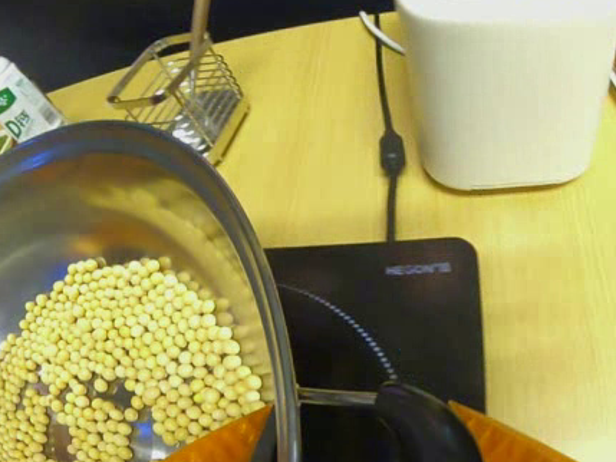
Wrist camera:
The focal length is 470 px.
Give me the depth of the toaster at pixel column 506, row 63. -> About 8.1 inches.
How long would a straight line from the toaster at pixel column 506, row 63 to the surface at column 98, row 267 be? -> About 9.7 inches.
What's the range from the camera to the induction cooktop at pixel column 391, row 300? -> About 9.2 inches.
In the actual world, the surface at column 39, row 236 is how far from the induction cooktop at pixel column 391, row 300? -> About 7.8 inches.
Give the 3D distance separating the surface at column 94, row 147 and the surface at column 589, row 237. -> About 11.5 inches.
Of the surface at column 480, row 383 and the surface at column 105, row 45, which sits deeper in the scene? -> The surface at column 105, row 45.
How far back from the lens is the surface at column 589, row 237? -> About 10.2 inches.
